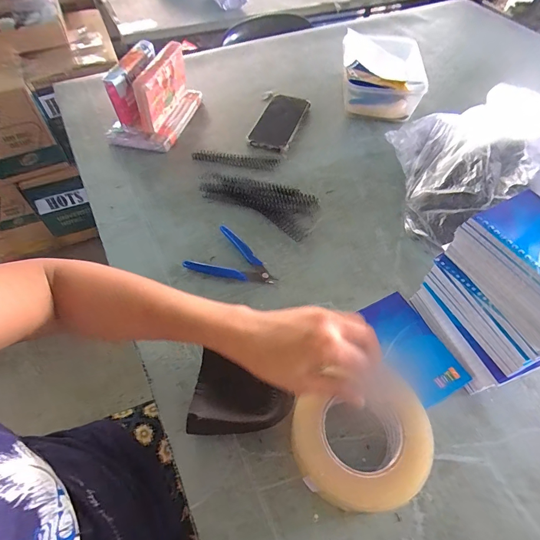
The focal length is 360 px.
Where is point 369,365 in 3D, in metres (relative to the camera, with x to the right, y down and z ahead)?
(0.080, 0.077, 0.286)

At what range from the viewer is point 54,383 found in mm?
1399

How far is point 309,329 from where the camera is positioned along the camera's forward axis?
272 mm

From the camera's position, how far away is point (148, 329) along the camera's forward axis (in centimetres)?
32.5

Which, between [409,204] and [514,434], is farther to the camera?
[409,204]

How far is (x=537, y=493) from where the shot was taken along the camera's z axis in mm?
355

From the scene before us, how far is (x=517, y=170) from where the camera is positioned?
51.3cm

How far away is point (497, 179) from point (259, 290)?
0.38 m

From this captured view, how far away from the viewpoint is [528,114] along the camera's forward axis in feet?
1.77

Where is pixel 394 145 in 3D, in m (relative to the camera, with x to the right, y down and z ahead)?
(0.231, -0.230, 0.659)

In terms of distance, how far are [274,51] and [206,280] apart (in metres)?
0.79

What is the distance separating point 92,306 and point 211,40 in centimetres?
180.7

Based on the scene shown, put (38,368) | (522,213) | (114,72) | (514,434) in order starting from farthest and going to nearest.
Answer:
(38,368)
(114,72)
(514,434)
(522,213)

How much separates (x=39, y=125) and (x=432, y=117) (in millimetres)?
1265

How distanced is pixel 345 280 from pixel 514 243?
221mm

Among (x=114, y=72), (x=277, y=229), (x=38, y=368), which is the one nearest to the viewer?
(x=277, y=229)

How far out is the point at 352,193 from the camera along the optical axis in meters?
0.61

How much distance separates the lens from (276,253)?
0.53m

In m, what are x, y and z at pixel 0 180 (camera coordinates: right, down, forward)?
(-1.019, -0.340, 1.341)

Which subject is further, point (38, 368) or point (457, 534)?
point (38, 368)

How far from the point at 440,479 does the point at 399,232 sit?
0.33 m

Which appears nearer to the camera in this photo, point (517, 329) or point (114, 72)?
point (517, 329)

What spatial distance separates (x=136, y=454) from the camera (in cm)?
48.7
